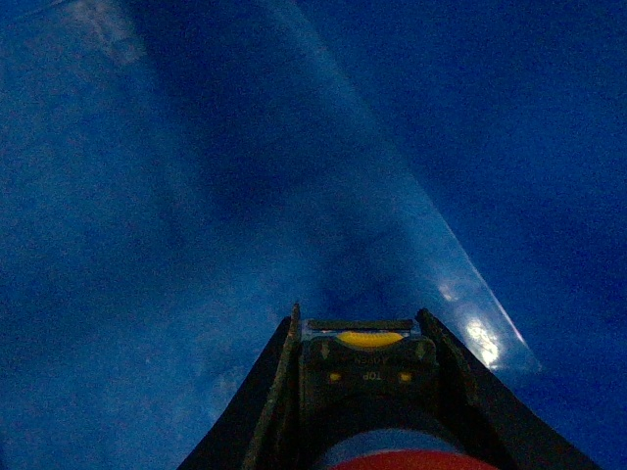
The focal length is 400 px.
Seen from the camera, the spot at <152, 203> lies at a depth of twenty-six centimetres.
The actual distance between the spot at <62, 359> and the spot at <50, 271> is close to six centimetres.
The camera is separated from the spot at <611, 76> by ten centimetres.
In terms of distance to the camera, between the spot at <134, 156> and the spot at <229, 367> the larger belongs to the spot at <134, 156>.
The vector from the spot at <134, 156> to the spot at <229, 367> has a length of sixteen centimetres.
